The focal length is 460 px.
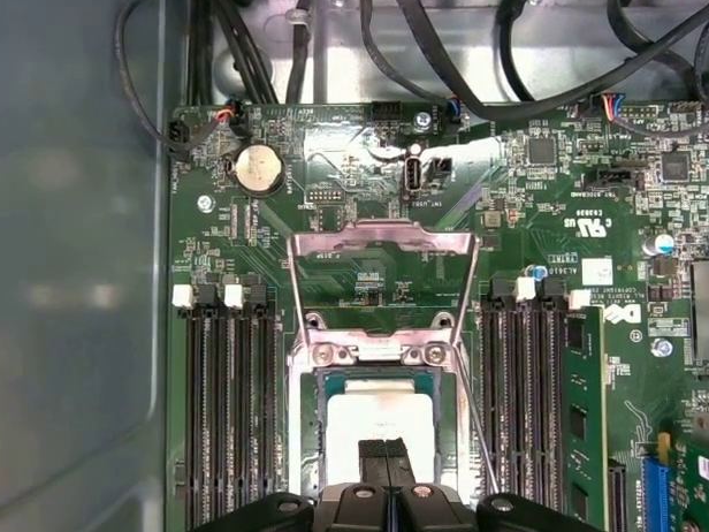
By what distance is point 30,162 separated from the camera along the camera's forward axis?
0.12 metres

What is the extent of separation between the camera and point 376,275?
19.6 centimetres

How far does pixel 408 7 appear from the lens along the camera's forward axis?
138 millimetres

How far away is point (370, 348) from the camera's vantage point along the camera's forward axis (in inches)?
7.42

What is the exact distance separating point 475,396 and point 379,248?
0.07 m

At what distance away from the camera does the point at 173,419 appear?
0.627 feet

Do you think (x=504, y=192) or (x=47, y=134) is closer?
(x=47, y=134)

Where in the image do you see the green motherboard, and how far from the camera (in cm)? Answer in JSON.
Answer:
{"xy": [335, 183], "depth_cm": 19.9}

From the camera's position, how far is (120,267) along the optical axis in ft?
0.54

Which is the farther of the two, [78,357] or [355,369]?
[355,369]

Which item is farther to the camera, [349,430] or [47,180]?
[349,430]

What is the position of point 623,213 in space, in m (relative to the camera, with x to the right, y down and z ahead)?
(0.116, -0.023, 0.196)

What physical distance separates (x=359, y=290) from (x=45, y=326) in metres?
0.11

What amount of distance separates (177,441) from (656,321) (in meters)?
0.21

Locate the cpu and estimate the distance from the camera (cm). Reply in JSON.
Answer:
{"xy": [376, 417], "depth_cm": 18.4}

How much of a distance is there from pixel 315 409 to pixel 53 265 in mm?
111

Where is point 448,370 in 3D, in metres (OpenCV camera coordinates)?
(0.039, 0.044, 0.190)

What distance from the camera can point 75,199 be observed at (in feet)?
0.45

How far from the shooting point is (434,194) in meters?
0.20
